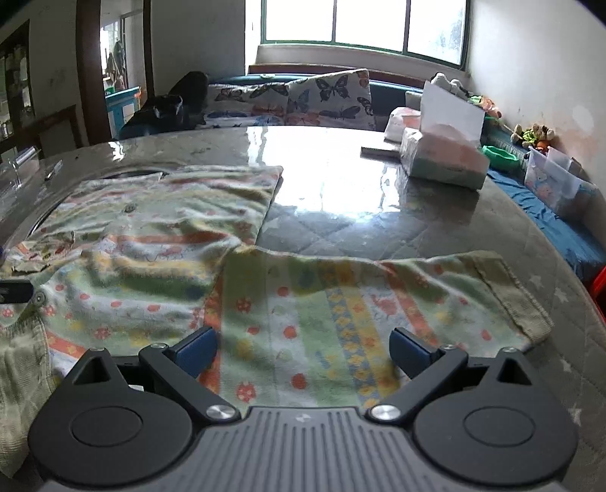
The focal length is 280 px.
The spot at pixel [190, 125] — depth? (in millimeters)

1576 mm

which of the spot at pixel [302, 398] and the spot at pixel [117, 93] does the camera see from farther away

the spot at pixel [117, 93]

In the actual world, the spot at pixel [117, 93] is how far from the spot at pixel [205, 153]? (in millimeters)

3133 mm

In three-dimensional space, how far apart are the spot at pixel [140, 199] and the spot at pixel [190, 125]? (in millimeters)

1608 mm

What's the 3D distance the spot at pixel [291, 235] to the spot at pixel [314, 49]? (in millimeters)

2636 mm

